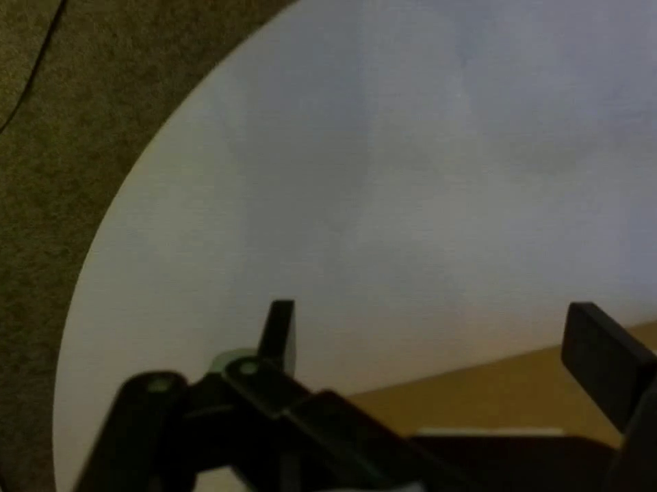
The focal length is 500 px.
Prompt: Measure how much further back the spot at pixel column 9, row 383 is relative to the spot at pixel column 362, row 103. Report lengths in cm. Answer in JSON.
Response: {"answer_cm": 126.6}

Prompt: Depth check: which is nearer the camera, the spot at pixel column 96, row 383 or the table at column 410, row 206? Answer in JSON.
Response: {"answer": "table at column 410, row 206"}

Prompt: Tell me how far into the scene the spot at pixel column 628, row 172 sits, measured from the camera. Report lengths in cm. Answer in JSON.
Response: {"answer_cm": 44.9}

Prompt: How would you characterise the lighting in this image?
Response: Dim and somewhat uneven

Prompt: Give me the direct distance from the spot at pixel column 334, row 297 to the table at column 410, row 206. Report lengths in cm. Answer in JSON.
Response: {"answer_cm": 13.0}

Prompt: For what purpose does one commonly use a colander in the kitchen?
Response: A colander is commonly used to drain water from foods such as pasta or washed vegetables.

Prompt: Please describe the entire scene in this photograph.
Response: A pale, round-edged surface fills most of the view, with brownish carpet and a thin dark cord visible at the left. Black gripper parts extend into the lower portion of the frame. Behind them, at the lower right, lies a flat tan area with a straight edge.

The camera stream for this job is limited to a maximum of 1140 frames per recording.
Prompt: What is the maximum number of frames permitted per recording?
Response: 1140 frames

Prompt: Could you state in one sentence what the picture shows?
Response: The picture shows a black gripper over a pale, curved-edge tabletop, with a flat tan area at the lower right and carpet at the left.

